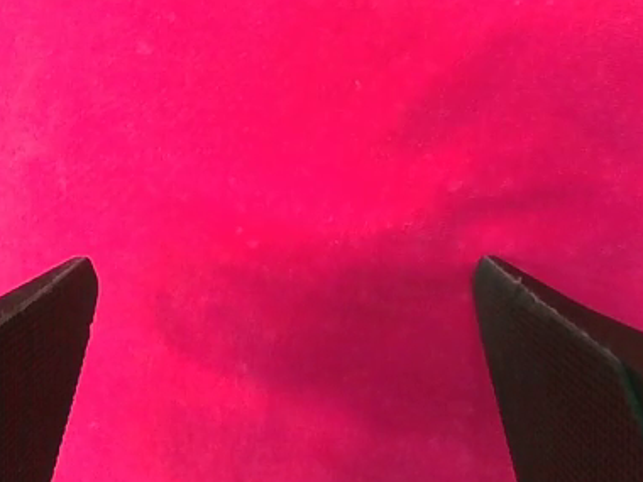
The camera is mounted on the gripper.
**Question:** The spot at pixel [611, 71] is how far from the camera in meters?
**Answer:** 0.134 m

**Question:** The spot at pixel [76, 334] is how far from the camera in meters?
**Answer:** 0.135 m

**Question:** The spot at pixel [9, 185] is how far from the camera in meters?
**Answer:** 0.184 m

